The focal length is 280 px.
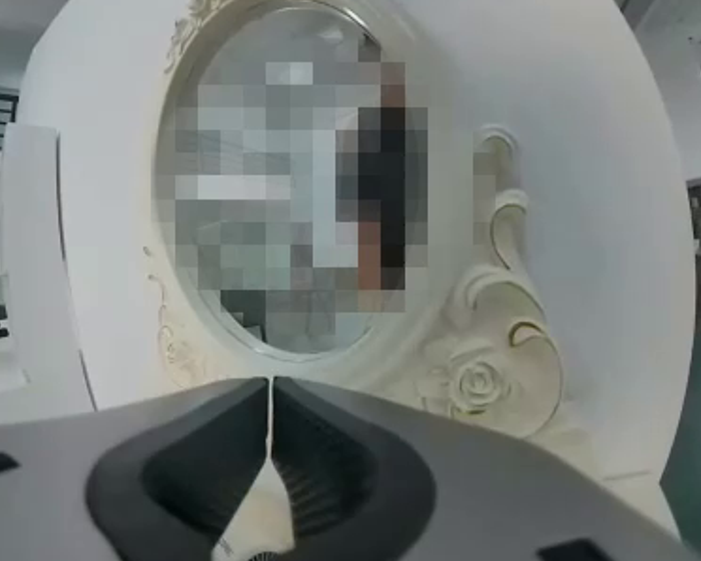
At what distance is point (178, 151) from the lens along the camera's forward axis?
0.44m

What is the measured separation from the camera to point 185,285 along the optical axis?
458 millimetres

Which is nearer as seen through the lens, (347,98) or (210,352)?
(347,98)

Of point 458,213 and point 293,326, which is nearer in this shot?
point 458,213

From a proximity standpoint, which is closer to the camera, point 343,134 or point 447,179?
point 447,179

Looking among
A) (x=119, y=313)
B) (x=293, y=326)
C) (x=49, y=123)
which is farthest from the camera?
(x=49, y=123)

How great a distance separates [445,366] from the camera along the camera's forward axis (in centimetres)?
30.7

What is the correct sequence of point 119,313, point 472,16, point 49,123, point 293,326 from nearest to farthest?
point 472,16, point 293,326, point 119,313, point 49,123

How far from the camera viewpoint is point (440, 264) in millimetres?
292

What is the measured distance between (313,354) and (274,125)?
0.34 m

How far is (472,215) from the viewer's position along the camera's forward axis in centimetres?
27.0

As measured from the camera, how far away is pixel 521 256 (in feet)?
0.87

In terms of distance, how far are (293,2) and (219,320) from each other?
528 millimetres

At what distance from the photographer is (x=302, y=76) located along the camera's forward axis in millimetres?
327

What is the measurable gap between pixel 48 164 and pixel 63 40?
81.3 centimetres

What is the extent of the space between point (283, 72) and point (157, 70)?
335mm

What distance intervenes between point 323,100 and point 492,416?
418 millimetres

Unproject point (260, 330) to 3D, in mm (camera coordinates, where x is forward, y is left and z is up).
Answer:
(449, 143, -84)

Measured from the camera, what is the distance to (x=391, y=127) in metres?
0.30

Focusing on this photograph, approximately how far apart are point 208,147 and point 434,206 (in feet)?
1.27

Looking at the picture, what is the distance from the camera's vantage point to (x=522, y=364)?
0.28 m

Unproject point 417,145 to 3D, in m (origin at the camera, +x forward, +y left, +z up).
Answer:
(0.285, -0.075, 0.139)

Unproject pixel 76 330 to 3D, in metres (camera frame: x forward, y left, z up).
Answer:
(0.900, 1.180, -0.271)
